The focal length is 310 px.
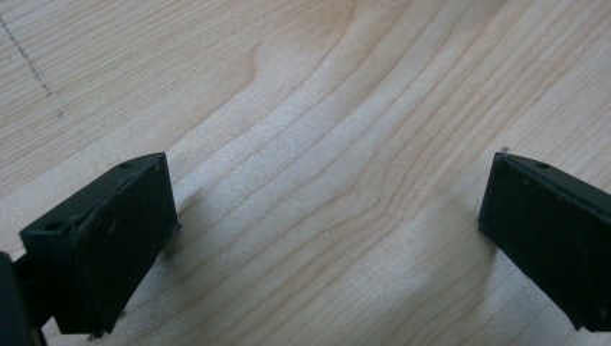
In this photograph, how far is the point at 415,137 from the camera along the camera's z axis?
0.356ft

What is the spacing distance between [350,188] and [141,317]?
2.81 inches

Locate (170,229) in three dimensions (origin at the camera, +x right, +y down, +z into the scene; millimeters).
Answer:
(-39, 16, 90)

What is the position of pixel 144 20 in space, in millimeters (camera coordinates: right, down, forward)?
(-66, -62, 127)

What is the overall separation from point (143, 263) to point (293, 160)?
5.3cm

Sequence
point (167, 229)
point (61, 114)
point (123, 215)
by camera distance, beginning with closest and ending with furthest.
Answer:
point (123, 215) < point (167, 229) < point (61, 114)

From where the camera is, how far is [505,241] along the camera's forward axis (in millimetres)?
79

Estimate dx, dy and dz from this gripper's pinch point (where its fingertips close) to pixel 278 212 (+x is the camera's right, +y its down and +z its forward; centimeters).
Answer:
(-1.3, 1.7, -1.0)

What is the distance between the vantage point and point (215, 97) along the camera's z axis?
0.113 m

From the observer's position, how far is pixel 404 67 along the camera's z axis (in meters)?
0.120

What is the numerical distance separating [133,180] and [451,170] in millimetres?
94

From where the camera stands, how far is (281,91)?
114 mm

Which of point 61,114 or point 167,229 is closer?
point 167,229

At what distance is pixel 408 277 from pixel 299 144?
0.054 m

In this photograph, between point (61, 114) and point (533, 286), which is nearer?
point (533, 286)

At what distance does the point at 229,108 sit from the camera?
0.366 feet

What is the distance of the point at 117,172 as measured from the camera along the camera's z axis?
2.77 inches

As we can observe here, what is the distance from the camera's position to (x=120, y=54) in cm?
12.0

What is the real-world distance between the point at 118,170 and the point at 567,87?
0.502 ft

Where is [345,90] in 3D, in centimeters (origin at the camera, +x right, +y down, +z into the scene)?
(1.4, -3.1, 11.5)

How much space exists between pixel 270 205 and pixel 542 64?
0.119 m

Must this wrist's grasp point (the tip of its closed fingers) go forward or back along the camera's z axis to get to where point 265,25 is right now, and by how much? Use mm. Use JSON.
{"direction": "forward", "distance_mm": 19}

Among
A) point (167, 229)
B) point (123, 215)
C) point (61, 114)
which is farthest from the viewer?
point (61, 114)

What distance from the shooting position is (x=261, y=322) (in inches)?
3.40

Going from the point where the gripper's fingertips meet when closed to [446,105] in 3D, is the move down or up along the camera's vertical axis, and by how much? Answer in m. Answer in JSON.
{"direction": "up", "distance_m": 0.020}

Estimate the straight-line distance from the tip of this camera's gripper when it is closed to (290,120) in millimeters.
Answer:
17

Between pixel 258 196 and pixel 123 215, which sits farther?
pixel 258 196
